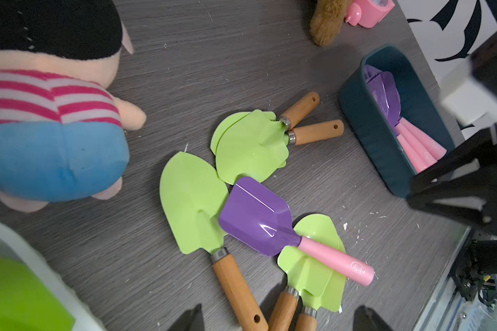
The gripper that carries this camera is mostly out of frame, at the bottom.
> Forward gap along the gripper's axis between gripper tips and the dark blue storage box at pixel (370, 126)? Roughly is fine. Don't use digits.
Twelve inches
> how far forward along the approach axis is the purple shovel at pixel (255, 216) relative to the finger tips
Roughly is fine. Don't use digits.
Six inches
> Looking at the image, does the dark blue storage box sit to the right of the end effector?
Yes
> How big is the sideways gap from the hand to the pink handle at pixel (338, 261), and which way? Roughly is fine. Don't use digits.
Right three inches
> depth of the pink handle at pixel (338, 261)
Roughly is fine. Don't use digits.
Eleven inches
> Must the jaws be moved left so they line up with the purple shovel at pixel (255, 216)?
Yes
